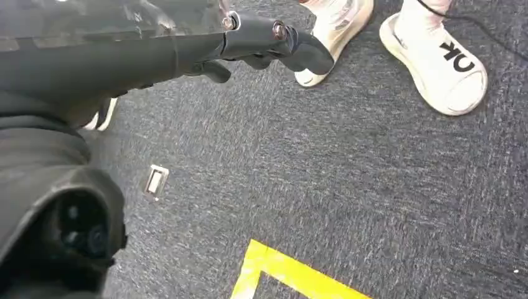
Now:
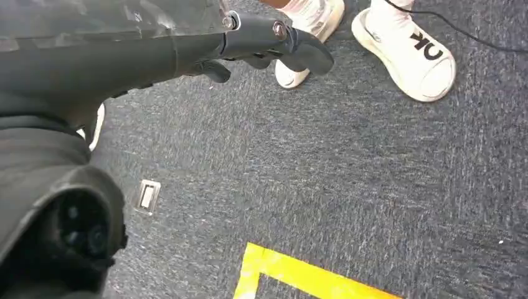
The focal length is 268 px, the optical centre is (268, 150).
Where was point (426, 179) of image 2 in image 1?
[443, 197]
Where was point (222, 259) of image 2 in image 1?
[224, 253]
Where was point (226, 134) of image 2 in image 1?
[238, 127]
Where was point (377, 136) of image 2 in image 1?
[394, 145]
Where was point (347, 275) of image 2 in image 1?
[350, 284]
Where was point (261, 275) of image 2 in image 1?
[262, 273]
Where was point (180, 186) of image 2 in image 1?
[188, 175]
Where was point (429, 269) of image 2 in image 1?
[436, 289]
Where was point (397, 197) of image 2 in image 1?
[409, 212]
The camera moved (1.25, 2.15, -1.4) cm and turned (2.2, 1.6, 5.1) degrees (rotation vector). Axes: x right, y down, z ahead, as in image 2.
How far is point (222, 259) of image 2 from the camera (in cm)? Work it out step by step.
Match in image 1: (224, 253)
Lens distortion: small
Corrected for the turn = (224, 253) rotated by (-2.2, -1.6, -5.1) degrees = (226, 269)
Disparity in y = 269 - 259 = 10 px
Pixels from centre = 269 - 150 = 119 px
Depth = (focal length · move down - pixels from centre · move ahead) / disparity = (268 · 2.15 - 119 · (-1.4)) / 10 = (576.2 - (-166.6)) / 10 = 742.8 / 10 = 74.3 cm
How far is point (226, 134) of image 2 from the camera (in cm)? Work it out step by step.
Match in image 1: (238, 127)
Lens distortion: small
Corrected for the turn = (238, 127) rotated by (-2.2, -1.6, -5.1) degrees = (229, 140)
Disparity in y = 140 - 134 = 6 px, too small to triangulate
Depth by eye ≈ 86.7 cm
